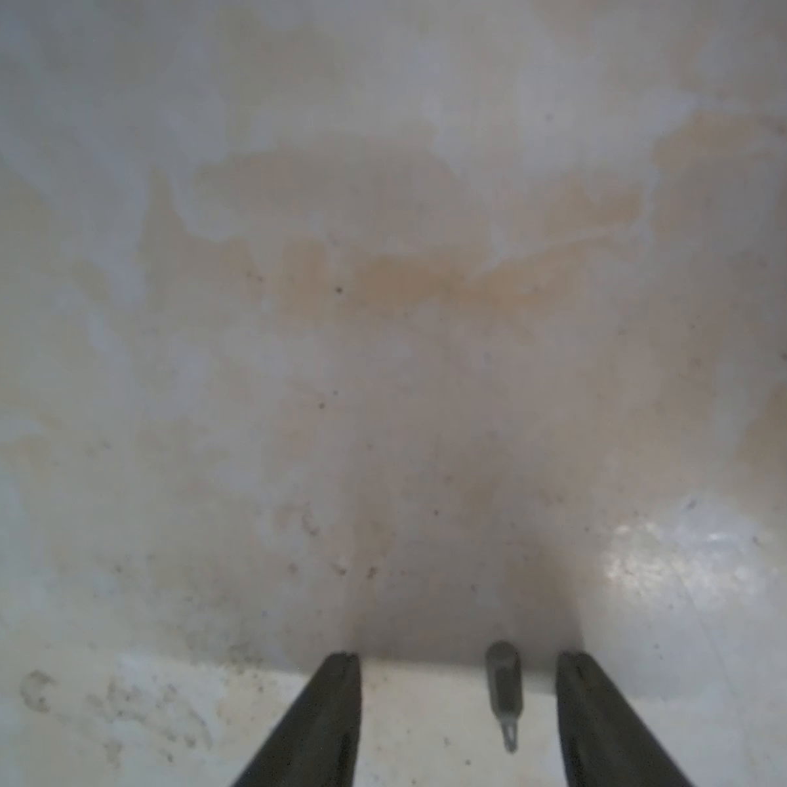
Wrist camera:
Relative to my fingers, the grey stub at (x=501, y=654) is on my right.
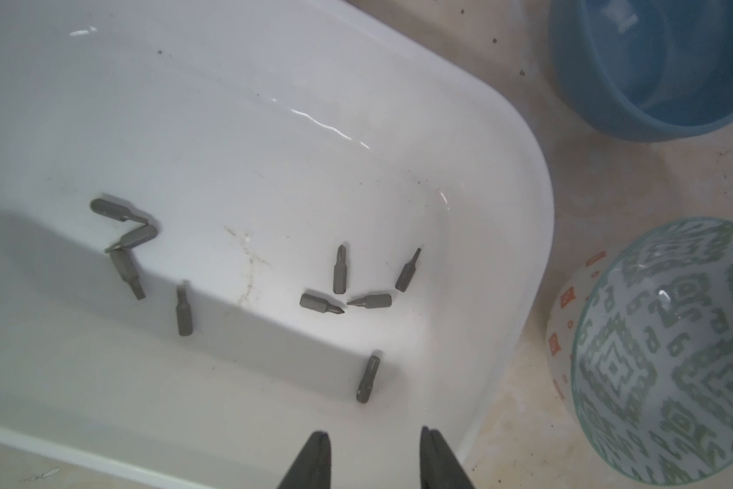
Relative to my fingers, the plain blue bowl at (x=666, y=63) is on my right.
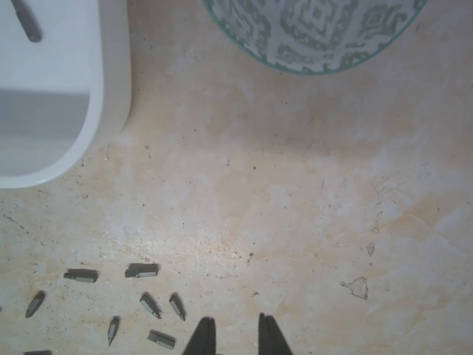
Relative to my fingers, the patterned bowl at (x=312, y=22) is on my right.
